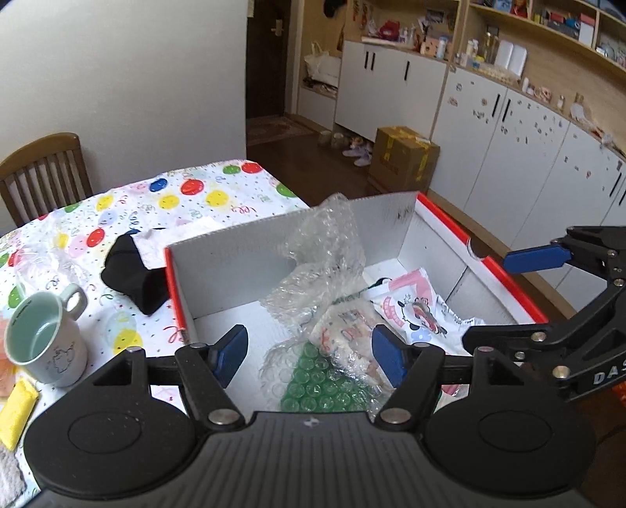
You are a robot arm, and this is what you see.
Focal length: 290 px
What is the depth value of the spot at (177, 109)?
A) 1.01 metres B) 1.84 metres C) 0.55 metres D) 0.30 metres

A

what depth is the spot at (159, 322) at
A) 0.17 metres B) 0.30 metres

B

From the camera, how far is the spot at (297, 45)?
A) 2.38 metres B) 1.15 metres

A

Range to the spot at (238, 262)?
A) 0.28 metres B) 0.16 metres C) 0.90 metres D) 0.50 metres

A

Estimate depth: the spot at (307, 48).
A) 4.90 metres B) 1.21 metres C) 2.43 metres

C

